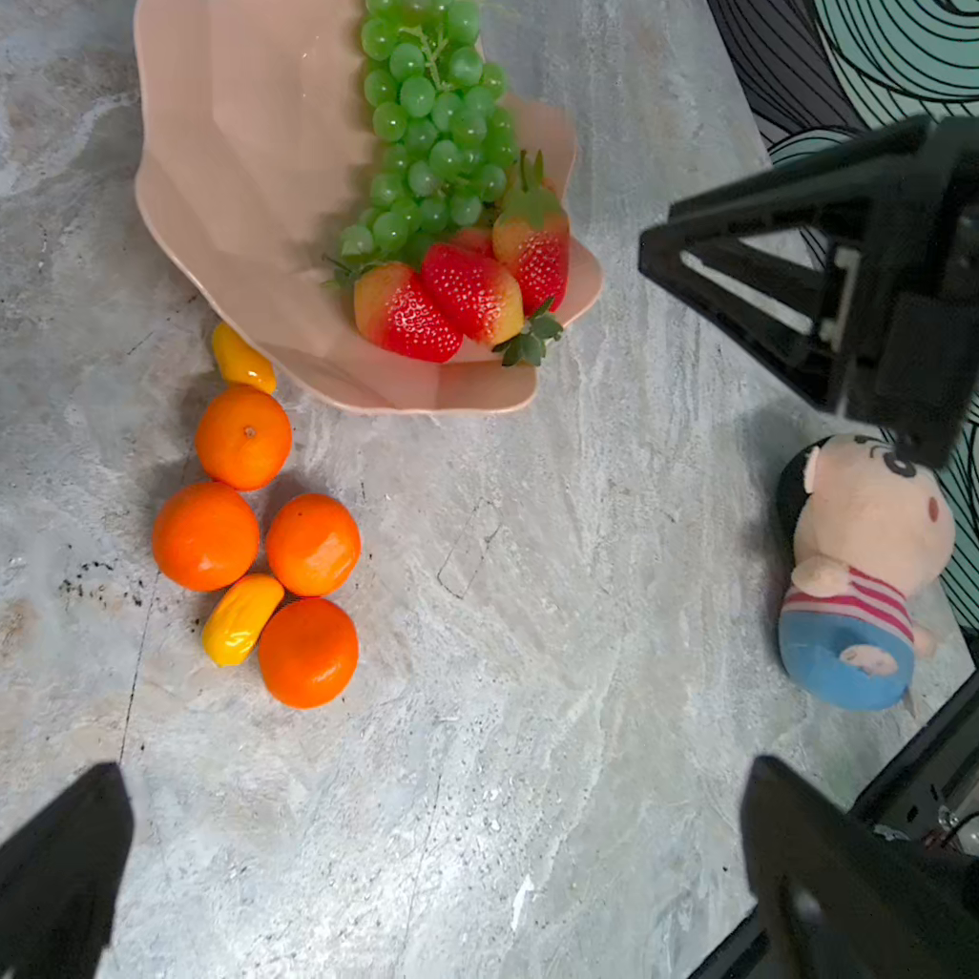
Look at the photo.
Input: Before I go further, how long is the strawberry at (405,324)? Round it. Tell me briefly.
Output: I'd guess 5 centimeters.
Input: How far is the peach-pink fruit bowl from where the picture was taken? Round it. Tell me briefly.
Output: It's about 34 centimeters away.
Input: 2.2 centimeters of clearance, enough for the strawberry at (405,324)?
Output: No.
